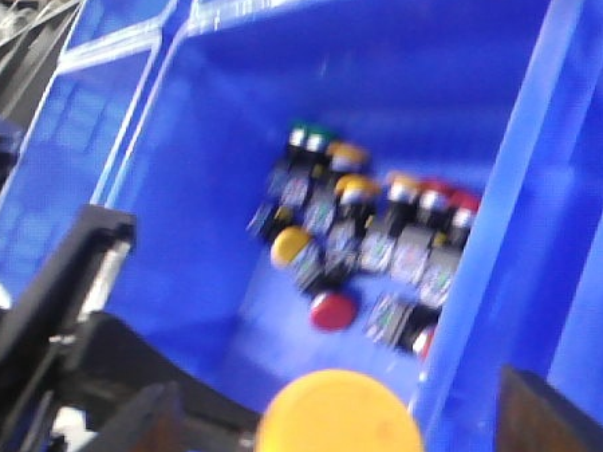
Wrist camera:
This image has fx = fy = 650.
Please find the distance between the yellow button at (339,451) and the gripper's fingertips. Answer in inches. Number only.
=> 0.2
